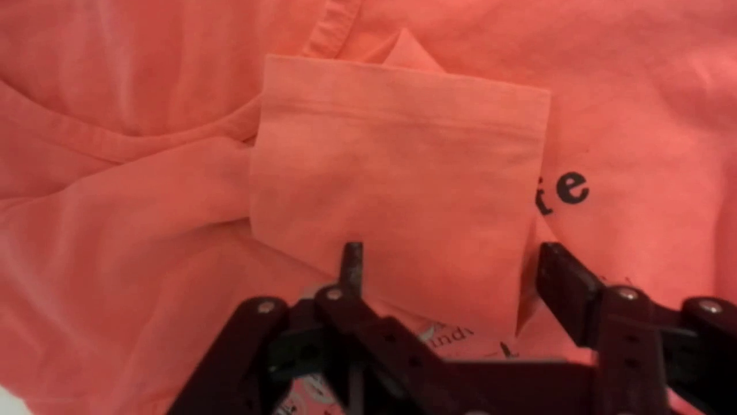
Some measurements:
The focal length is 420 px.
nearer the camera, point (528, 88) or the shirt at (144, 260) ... Point (528, 88)
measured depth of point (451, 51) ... 6.0 inches
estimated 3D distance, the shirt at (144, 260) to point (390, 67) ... 5.3 inches
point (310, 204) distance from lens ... 6.6 inches
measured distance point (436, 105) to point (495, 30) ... 1.3 inches
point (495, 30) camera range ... 5.9 inches
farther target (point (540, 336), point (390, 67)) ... Point (540, 336)
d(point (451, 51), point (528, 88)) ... 1.2 inches
